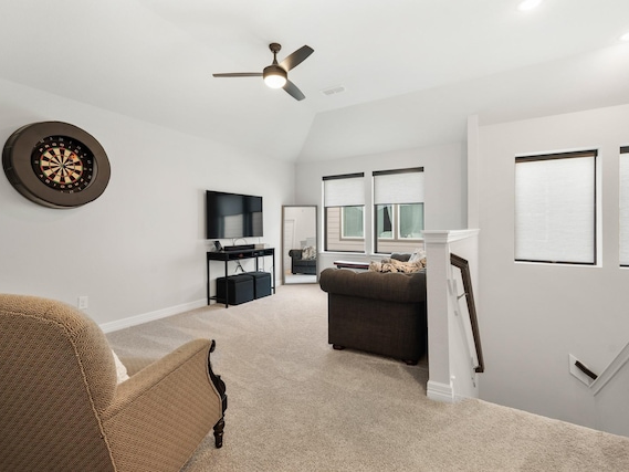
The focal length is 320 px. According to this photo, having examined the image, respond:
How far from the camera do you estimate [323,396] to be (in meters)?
2.27

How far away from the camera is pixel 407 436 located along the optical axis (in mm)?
1845

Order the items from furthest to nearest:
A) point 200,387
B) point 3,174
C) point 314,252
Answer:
point 314,252, point 3,174, point 200,387

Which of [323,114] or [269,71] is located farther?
[323,114]

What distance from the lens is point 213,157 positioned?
505cm

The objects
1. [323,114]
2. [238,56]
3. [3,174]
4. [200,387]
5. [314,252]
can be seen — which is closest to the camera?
[200,387]

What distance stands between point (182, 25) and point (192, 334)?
321 cm

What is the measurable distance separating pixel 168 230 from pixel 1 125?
1.98m

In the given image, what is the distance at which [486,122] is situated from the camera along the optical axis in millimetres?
4760

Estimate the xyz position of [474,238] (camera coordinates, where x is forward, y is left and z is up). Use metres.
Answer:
(4.39, -2.14, -0.03)

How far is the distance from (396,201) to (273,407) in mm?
4784

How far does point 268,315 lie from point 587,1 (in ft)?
15.0

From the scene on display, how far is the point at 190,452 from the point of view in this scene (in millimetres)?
1353

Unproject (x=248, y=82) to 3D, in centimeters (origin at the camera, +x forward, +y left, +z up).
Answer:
(425, 89, 205)

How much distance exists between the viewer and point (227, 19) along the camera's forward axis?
3030 mm

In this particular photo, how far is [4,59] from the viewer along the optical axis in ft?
8.92

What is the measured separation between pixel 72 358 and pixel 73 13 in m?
3.20

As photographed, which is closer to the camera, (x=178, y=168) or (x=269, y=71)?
(x=269, y=71)

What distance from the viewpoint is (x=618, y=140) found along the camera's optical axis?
414cm

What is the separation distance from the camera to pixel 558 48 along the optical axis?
362cm

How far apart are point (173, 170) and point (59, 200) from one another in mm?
1546

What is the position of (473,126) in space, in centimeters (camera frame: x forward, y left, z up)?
(480, -232, 161)

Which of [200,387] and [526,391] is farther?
[526,391]
